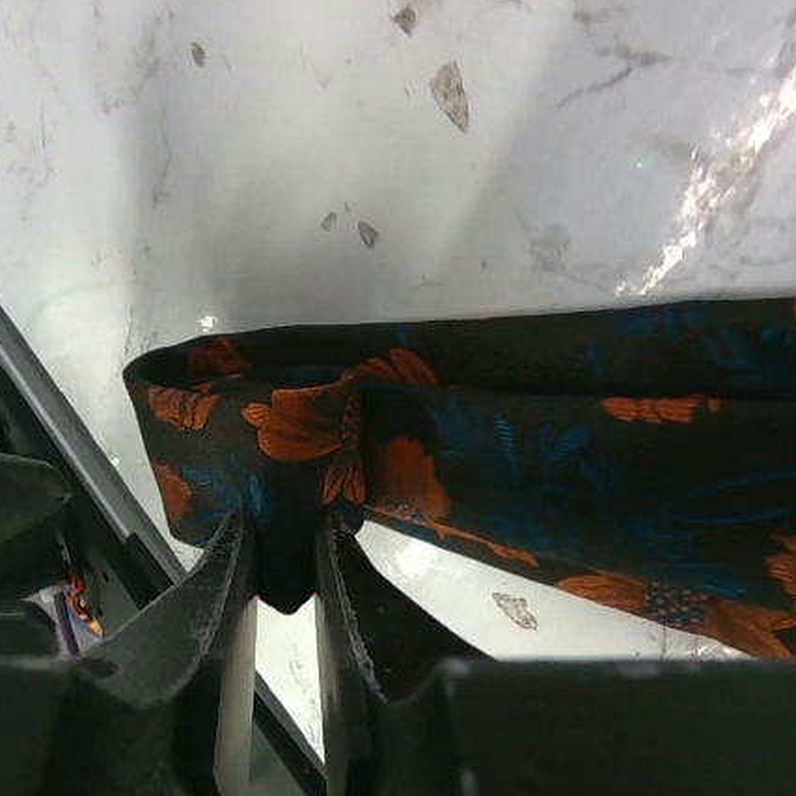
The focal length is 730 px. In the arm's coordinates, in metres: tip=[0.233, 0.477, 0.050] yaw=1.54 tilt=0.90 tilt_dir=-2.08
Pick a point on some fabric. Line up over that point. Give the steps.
Fabric: at (679, 465)
Spot straight below the gripper: (399, 466)
Error right in the image ≈ 0.063 m
Error up in the image ≈ 0.036 m
Image right, in the arm's axes = (cos(yaw), sin(yaw)) = (cos(1.54), sin(1.54)) = (0.031, 1.000)
Image up, in the arm's axes = (-sin(yaw), cos(yaw)) = (-1.000, 0.031)
Move = error right × image right + error up × image up = 0.063 × (0.031, 1.000) + 0.036 × (-1.000, 0.031) = (-0.034, 0.064) m
New position = tip + move = (0.233, 0.477) + (-0.034, 0.064) = (0.199, 0.541) m
Length of the move = √((-0.034)² + 0.064²) = 0.072 m
Already lined up (within 0.02 m)? 0.072 ≥ 0.02, so no
